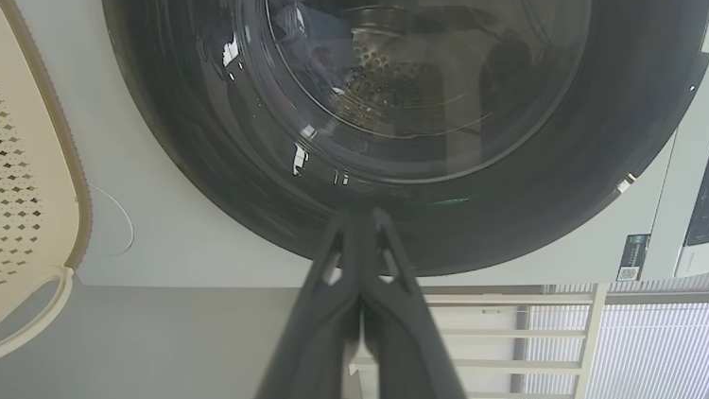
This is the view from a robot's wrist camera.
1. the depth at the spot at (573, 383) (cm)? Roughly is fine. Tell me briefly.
The depth of the spot at (573, 383) is 207cm.
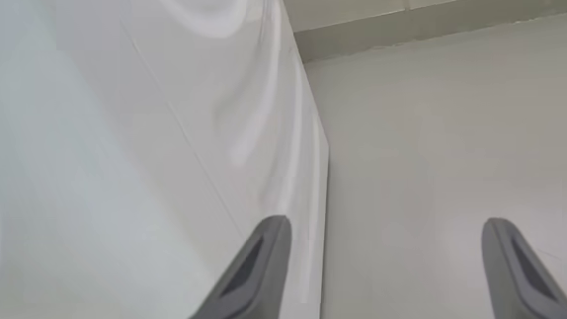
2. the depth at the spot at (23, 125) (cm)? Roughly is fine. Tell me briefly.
The depth of the spot at (23, 125) is 27cm.
